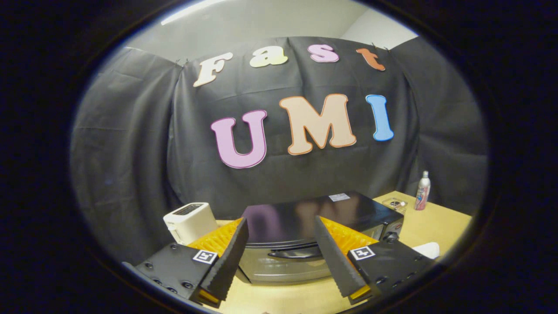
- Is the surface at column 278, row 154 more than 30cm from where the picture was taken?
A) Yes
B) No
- A
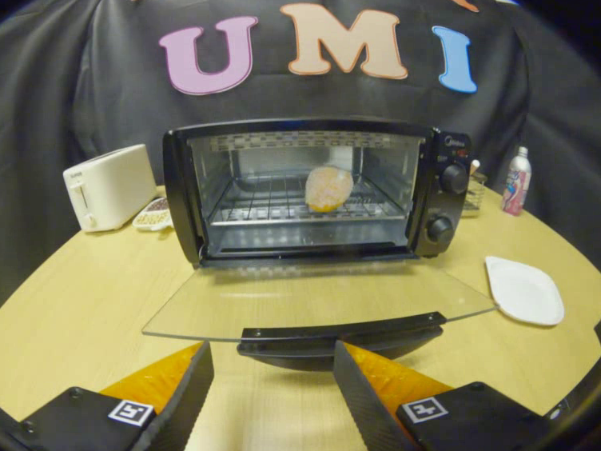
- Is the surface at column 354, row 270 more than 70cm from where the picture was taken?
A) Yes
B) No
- B
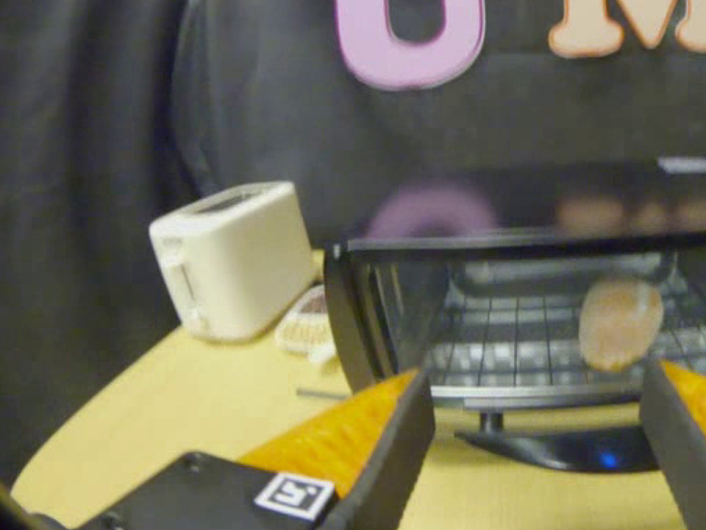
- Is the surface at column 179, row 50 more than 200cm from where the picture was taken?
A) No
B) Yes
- A
